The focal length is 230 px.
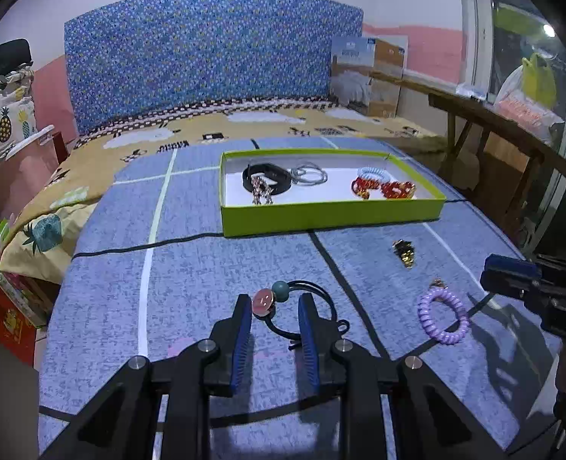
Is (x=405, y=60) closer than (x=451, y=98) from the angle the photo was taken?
No

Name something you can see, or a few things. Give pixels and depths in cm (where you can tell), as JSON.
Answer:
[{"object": "shallow lime-green cardboard tray", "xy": [330, 215], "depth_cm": 22.4}, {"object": "lilac coiled spiral bracelet", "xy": [443, 315]}, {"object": "blue checked bedspread", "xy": [201, 268], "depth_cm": 18.4}, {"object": "teal bead", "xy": [281, 290], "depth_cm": 16.4}]

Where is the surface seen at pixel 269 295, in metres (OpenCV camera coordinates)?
(-0.009, 0.045, 0.156)

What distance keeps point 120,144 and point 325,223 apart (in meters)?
0.873

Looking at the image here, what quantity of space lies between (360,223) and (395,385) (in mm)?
193

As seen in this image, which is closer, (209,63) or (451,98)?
(451,98)

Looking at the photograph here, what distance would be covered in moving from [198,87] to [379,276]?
140.9 centimetres

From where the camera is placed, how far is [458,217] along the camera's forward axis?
280 millimetres

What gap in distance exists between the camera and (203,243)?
209 mm

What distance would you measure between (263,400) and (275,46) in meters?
1.602

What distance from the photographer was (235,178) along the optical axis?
1.030ft

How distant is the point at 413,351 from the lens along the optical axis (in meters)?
0.130

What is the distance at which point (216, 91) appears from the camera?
1186 millimetres

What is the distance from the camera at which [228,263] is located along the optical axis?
0.191 metres

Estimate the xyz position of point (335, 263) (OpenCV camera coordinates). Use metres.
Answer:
(0.046, 0.029, 0.198)

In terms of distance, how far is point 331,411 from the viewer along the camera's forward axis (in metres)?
0.101

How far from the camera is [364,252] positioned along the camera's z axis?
8.30 inches

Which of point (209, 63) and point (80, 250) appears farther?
point (209, 63)
